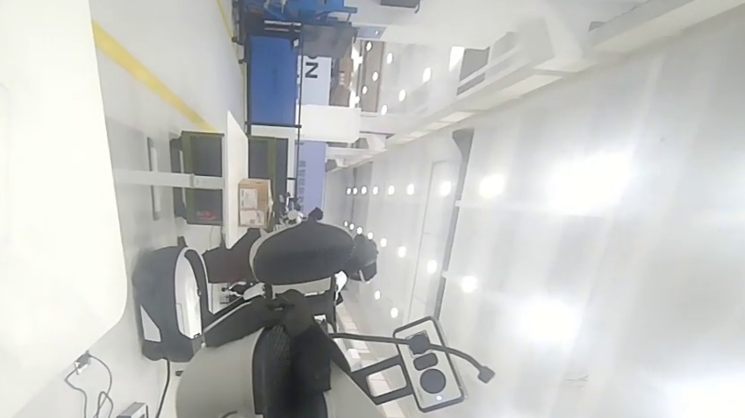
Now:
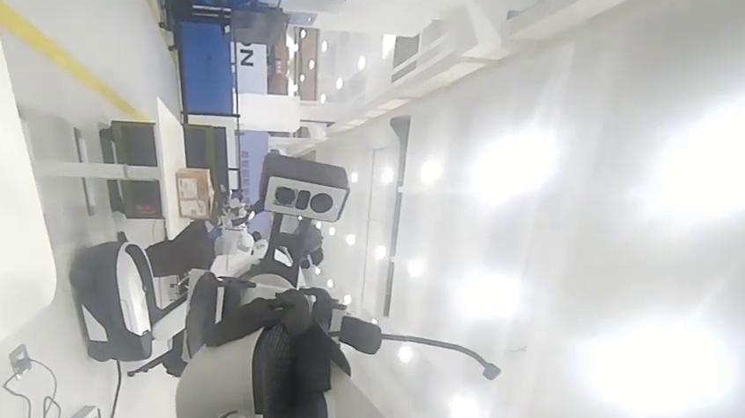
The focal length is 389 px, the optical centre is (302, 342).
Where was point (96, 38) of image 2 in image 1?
[173, 53]
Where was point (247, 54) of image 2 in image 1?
[312, 67]
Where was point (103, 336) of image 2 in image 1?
[157, 337]
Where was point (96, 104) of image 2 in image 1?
[168, 116]
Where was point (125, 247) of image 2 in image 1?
[184, 252]
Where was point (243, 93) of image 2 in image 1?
[306, 104]
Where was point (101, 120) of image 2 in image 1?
[172, 130]
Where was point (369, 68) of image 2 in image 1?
[434, 80]
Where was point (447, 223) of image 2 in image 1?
[506, 240]
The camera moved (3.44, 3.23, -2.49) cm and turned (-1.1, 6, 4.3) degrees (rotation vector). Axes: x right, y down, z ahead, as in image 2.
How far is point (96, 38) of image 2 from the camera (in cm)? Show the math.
Match in image 1: (173, 53)
Lens distortion: small
Corrected for the turn = (173, 53) rotated by (1.1, -6, -4.3) degrees = (100, 40)
Parallax in x = 100 - 96 = 4 px, too small to triangulate
Estimated depth ≈ 264.8 cm
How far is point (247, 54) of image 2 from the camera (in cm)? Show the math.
Match in image 1: (312, 67)
Lens distortion: small
Corrected for the turn = (312, 67) rotated by (1.1, -6, -4.3) degrees = (250, 56)
Parallax in x = 250 - 247 = 3 px, too small to triangulate
Estimated depth ≈ 546.8 cm
